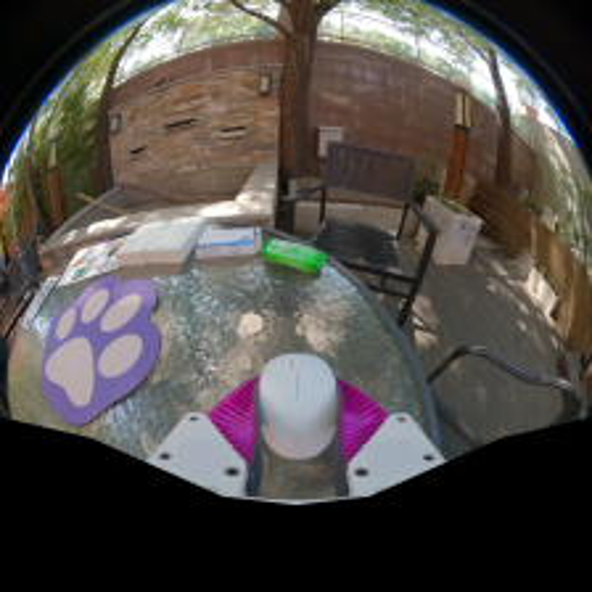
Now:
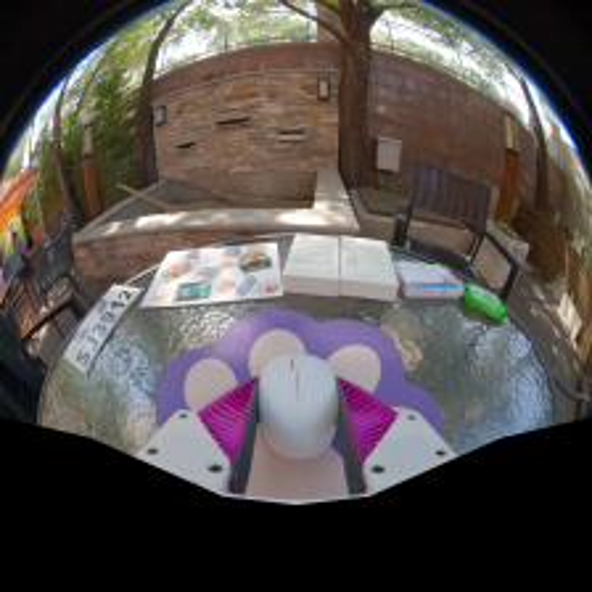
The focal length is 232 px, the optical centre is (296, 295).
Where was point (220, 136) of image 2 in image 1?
[168, 138]
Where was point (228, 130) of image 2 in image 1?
[175, 132]
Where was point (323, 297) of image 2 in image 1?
[137, 266]
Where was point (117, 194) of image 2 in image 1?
[77, 203]
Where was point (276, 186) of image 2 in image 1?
[220, 182]
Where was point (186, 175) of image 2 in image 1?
[138, 179]
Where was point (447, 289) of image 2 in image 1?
[238, 247]
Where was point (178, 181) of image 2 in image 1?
[130, 185]
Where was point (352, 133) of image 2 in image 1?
[292, 124]
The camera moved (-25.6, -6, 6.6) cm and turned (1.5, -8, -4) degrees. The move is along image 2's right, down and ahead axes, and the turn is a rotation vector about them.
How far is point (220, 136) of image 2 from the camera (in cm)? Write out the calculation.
Same point in image 1: (168, 138)
Lens distortion: too large to triangulate
Depth ≈ 233.3 cm
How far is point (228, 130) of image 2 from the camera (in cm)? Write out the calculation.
Same point in image 1: (175, 132)
Lens distortion: too large to triangulate
Depth ≈ 228.5 cm
